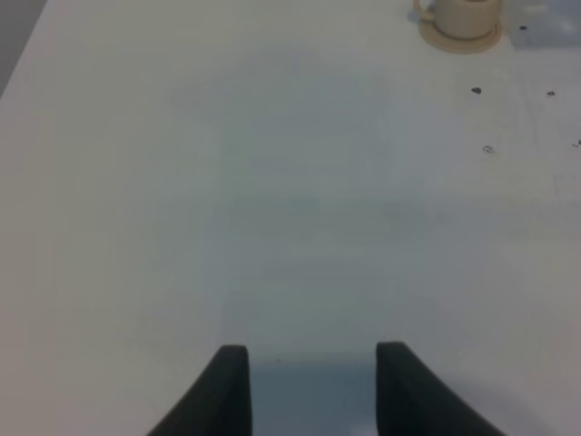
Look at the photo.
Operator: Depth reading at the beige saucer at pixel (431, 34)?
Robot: 0.497 meters
